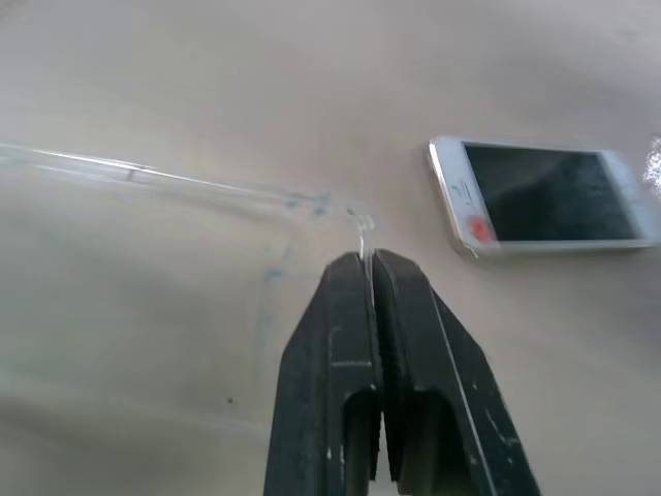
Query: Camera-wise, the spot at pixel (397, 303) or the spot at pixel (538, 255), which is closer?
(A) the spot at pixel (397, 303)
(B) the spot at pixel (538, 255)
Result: A
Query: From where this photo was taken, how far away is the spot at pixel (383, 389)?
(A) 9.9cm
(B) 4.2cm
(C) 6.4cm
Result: C
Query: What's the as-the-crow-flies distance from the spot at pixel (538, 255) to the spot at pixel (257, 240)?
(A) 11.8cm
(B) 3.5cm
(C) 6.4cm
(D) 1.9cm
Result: A
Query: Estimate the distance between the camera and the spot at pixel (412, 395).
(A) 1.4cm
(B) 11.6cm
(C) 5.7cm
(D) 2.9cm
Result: C
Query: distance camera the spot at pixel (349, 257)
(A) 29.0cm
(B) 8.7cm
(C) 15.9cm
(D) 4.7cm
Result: B
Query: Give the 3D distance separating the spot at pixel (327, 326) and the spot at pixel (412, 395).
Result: 1.7cm.
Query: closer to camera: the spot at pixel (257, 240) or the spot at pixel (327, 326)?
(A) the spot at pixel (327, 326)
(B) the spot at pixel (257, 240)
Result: A
